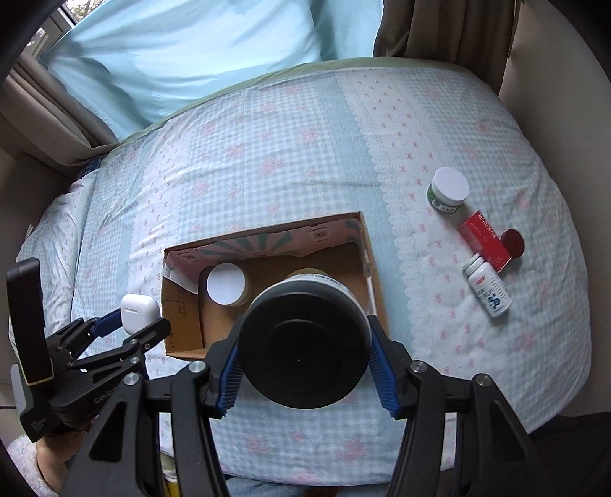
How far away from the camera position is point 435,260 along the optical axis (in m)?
0.35

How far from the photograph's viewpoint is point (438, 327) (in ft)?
1.05

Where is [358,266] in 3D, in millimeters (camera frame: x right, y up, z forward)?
(84, -8, 366)

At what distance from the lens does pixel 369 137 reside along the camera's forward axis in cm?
42.2

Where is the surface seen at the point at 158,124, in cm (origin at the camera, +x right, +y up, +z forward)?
(-51.8, 48.2, 59.5)

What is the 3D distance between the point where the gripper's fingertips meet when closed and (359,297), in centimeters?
24.0

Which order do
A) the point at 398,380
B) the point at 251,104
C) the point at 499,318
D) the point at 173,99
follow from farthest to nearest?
the point at 173,99 → the point at 251,104 → the point at 499,318 → the point at 398,380

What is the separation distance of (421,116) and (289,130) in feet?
1.01

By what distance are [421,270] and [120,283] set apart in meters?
0.68

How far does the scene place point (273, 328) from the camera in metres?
0.08

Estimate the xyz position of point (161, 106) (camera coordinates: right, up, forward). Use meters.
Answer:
(-0.675, 0.729, 0.758)

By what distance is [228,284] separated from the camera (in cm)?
35.7

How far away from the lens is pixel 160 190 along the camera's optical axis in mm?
505

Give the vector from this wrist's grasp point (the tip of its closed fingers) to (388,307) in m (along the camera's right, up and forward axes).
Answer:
(0.129, -0.036, 0.218)

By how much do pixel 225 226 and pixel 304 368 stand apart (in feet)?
1.33

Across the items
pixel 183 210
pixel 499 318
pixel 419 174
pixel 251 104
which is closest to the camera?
pixel 499 318

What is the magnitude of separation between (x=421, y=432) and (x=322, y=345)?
0.145 ft

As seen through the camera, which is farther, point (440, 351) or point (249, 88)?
point (249, 88)

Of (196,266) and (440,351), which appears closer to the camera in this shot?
(440,351)

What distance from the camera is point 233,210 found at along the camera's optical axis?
0.44m

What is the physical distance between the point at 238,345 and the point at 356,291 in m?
0.29

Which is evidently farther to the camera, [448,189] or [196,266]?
[196,266]

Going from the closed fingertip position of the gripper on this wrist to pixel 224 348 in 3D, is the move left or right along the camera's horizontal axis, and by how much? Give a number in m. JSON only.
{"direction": "left", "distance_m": 0.032}

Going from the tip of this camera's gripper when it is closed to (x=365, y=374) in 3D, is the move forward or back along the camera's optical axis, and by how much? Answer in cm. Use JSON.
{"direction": "forward", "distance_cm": 19.1}

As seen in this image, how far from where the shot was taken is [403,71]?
44.9 cm

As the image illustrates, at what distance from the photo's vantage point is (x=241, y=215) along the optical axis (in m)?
0.43

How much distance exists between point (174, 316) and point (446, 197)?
0.48 metres
